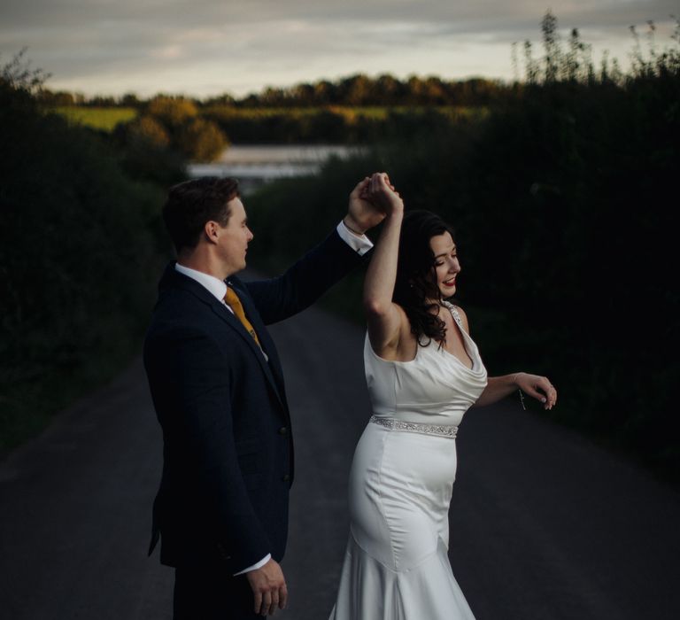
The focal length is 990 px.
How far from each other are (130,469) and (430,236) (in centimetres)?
602

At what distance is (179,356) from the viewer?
10.2ft

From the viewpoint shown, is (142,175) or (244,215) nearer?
(244,215)

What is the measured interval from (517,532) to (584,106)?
7667 millimetres

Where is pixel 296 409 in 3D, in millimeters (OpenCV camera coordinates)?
(-527, 1197, 11938)

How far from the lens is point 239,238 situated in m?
3.32

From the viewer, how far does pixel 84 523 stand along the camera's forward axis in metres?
7.43

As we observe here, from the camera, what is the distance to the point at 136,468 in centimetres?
917

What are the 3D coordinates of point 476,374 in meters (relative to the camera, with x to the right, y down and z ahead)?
(0.53, 0.25, 3.88)

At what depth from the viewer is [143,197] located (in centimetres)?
2542

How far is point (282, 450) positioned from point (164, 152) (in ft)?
117

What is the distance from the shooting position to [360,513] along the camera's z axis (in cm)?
379

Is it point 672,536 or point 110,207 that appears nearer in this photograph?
point 672,536

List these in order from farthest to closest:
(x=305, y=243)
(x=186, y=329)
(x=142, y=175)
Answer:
(x=305, y=243) > (x=142, y=175) > (x=186, y=329)

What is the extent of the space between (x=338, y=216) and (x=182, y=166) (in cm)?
758

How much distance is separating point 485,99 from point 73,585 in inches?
525

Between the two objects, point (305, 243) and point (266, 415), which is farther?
point (305, 243)

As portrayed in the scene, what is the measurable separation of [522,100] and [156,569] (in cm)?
1088

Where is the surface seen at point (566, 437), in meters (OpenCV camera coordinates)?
(2.35, 1.32, 10.30)

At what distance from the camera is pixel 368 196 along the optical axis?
142 inches

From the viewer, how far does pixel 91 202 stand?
17.2 m

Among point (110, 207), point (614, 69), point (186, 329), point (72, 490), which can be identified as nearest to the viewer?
point (186, 329)

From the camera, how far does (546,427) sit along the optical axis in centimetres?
1085
